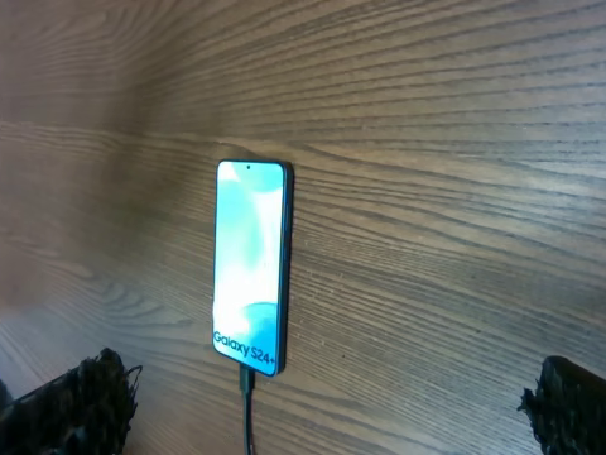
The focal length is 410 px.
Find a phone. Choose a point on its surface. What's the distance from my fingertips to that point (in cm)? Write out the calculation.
Where the fingertips would meet: pixel (340, 376), depth ≈ 9.5 cm
Phone: pixel (253, 182), depth ≈ 30.0 cm
Ahead = object depth - fingertip depth = 30.0 - 9.5 = 20.5 cm
Right of the fingertips ≈ -6.4 cm
Down from the fingertips ≈ -6.6 cm
Total distance = sqrt(ahead^2 + right^2 + down^2) = sqrt(20.5^2 + (-6.4)^2 + (-6.6)^2) = 22.5 cm
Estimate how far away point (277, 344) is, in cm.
29.6
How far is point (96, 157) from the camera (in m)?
0.449
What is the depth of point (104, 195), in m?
0.445
